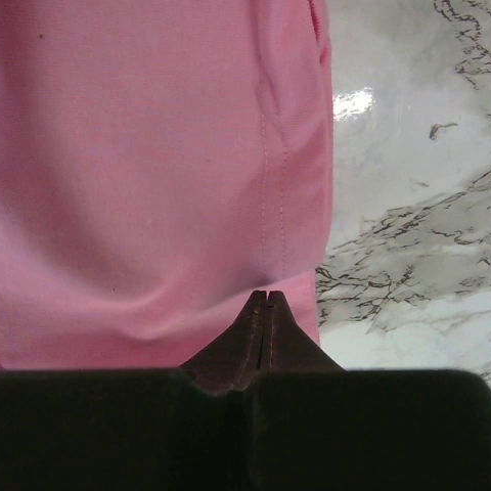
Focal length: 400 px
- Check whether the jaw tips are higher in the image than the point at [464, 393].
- Yes.
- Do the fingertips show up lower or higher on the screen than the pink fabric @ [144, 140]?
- In the picture, the fingertips appear lower than the pink fabric @ [144, 140].
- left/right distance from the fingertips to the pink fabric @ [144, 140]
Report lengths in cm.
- Roughly 3.5 centimeters left for the pink fabric @ [144, 140].
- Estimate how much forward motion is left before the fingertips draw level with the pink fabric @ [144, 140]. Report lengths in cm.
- 2.0 centimeters along the approach axis.
